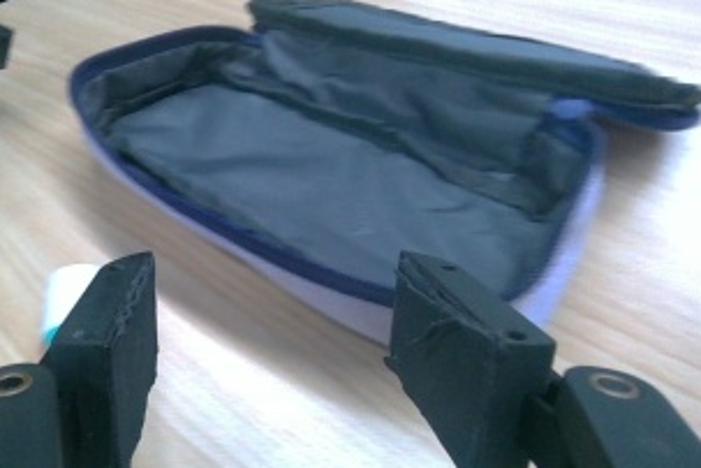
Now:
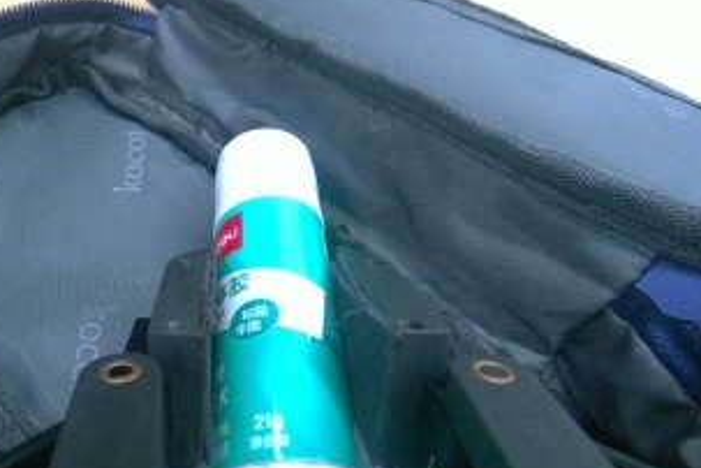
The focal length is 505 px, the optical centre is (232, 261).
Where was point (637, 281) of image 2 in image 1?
[545, 108]
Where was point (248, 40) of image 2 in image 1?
[320, 40]
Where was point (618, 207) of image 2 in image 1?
[530, 73]
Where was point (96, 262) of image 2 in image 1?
[240, 153]
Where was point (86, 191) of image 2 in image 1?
[229, 124]
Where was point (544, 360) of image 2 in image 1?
[510, 176]
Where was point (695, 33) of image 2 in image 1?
[608, 39]
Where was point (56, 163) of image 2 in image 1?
[208, 113]
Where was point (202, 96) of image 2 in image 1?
[292, 76]
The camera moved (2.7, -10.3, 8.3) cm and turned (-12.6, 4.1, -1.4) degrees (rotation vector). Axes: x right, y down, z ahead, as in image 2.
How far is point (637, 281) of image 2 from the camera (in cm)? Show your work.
In image 1: (545, 108)
Lens distortion: small
Without the rotation = (545, 108) rotated by (12.6, -4.1, 1.4) degrees = (528, -6)
Disparity in y = -6 - 281 = -287 px
Pixels from centre = -6 - 261 = -267 px
Depth = (focal length · move down - pixels from centre · move ahead) / disparity = (505 · (-10.3) - (-267) · 8.3) / (-287) = (-5201.5 - (-2216.1)) / (-287) = -2985.4 / (-287) = 10.4 cm
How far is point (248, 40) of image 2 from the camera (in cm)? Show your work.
In image 1: (320, 40)
Lens distortion: small
Without the rotation = (320, 40) rotated by (12.6, -4.1, 1.4) degrees = (300, -103)
Disparity in y = -103 - 40 = -143 px
Pixels from centre = -103 - 261 = -364 px
Depth = (focal length · move down - pixels from centre · move ahead) / disparity = (505 · (-10.3) - (-364) · 8.3) / (-143) = (-5201.5 - (-3021.2)) / (-143) = -2180.3 / (-143) = 15.2 cm
